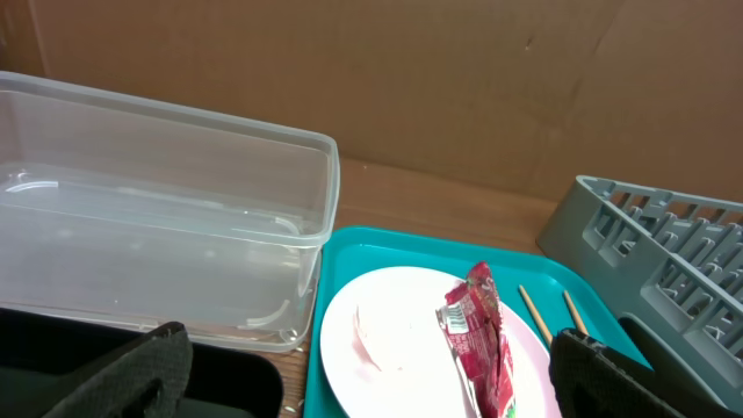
How far back from the lens is the plate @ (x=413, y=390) (cm)? Just the number.
=> 27.0
Give the distance from the end effector fingertips to the chopstick @ (x=571, y=307). Use cm. Just the number.
=> 37.4
What lateral offset do the fingertips have to make up to be aligned with the plate (cm)?
=> 3.0 right
